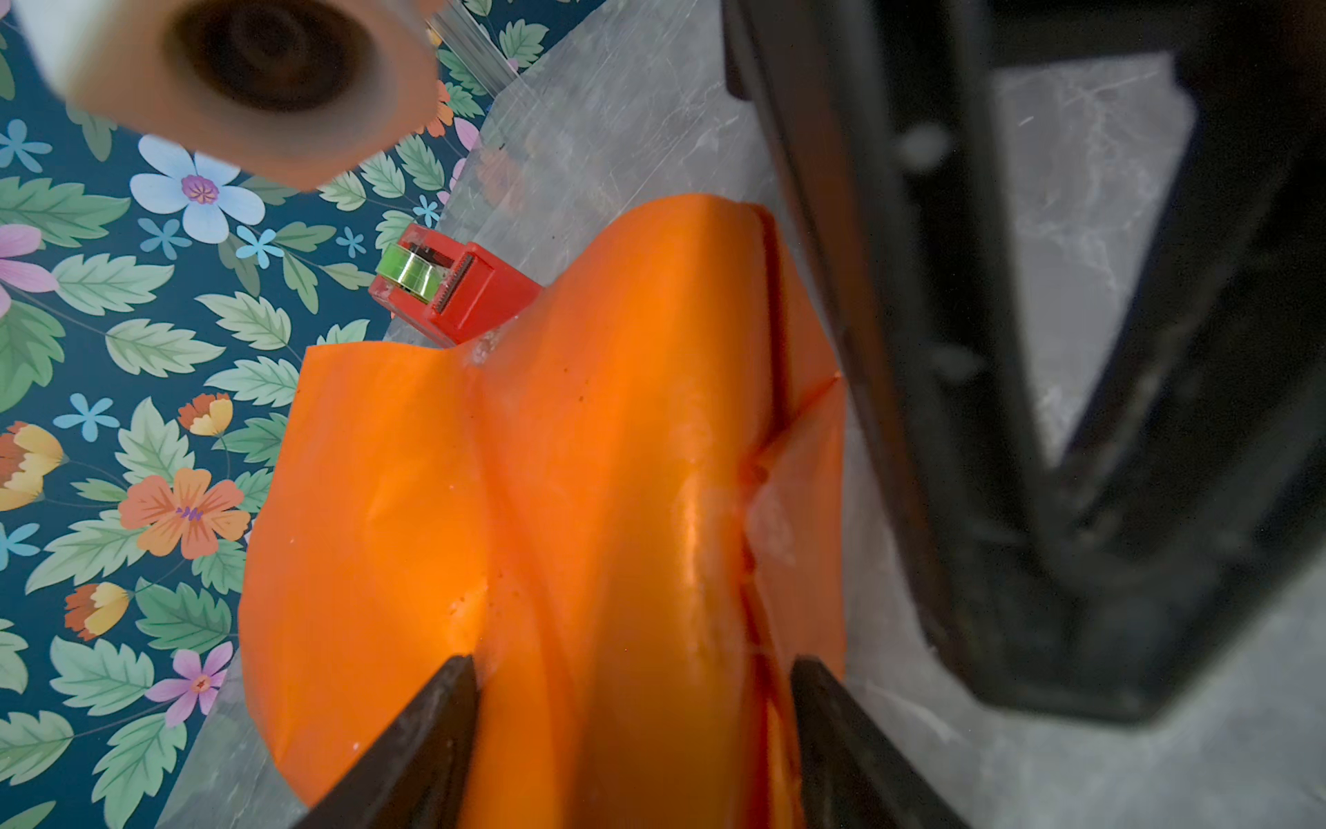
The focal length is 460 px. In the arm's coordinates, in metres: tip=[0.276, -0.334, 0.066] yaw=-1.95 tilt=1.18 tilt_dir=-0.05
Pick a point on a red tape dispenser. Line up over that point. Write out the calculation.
Red tape dispenser: pixel (460, 287)
Where the gripper would land: (632, 687)
Offset right in the image ≈ -0.098 m
Offset up in the image ≈ 0.172 m
Image right, in the arm's axes = (cos(yaw), sin(yaw)) = (cos(-1.95), sin(-1.95)) = (-0.370, -0.929)
Image up, in the arm's axes = (-sin(yaw), cos(yaw)) = (0.929, -0.370)
Move = offset right × image right + offset up × image up = -0.098 × (-0.370, -0.929) + 0.172 × (0.929, -0.370) = (0.196, 0.027) m
New position = tip + move = (0.276, -0.334) + (0.196, 0.027) = (0.472, -0.307) m
Distance to move = √(0.196² + 0.027²) = 0.198 m
Lined up before the move (within 0.02 m)? 0.198 ≥ 0.02, so no
